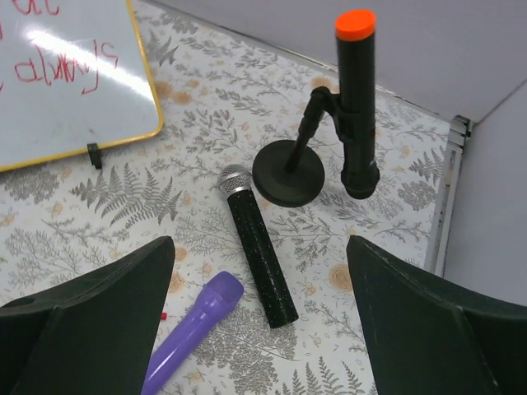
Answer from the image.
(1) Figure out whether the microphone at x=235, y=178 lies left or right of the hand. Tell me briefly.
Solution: Should be left.
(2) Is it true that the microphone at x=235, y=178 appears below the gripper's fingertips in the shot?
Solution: No.
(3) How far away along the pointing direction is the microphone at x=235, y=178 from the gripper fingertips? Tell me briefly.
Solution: 0.229 m.
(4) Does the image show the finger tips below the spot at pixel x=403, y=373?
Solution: No.
